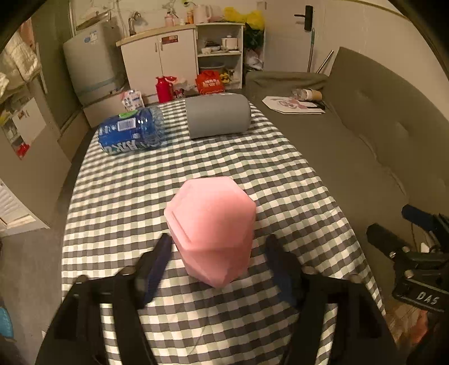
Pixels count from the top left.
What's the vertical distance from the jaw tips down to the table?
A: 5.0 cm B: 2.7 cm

A

